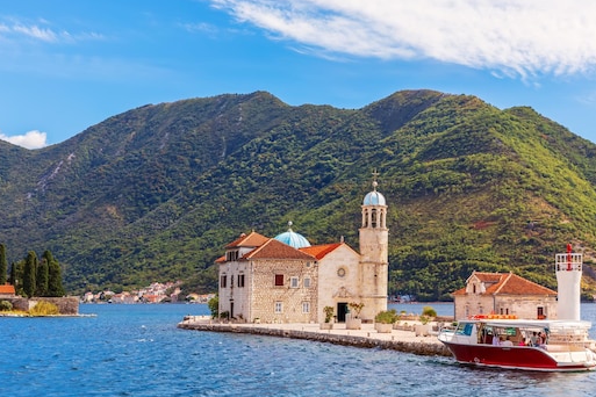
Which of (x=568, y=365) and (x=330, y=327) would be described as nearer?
(x=568, y=365)

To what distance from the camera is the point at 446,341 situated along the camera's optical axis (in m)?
49.5

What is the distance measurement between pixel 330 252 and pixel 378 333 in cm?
1142

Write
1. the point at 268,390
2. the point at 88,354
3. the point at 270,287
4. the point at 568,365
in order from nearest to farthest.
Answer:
the point at 268,390 < the point at 568,365 < the point at 88,354 < the point at 270,287

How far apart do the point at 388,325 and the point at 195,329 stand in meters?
21.3

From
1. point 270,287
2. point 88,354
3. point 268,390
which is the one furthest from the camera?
point 270,287

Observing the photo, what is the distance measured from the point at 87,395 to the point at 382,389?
484 inches

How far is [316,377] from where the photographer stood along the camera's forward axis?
4164 centimetres

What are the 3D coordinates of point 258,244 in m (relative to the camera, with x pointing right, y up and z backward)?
(-3.20, -3.73, -73.40)

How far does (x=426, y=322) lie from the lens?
69.2 meters

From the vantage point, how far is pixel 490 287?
66440 mm

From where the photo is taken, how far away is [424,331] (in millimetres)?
61222

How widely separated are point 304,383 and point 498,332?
13.4 m

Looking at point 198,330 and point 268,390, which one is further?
point 198,330

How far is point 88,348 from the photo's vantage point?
6280 centimetres

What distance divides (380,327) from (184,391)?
26.8 metres

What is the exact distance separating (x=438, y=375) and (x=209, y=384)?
1120 cm

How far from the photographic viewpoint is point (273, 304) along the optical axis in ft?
234

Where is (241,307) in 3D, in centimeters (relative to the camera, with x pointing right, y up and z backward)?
(-462, -882, -7334)

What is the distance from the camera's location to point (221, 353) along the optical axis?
178ft

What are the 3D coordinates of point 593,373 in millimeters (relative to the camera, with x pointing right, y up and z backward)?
(14851, -8807, -45814)

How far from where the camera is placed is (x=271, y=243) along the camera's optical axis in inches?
2807

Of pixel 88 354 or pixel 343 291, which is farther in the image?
pixel 343 291
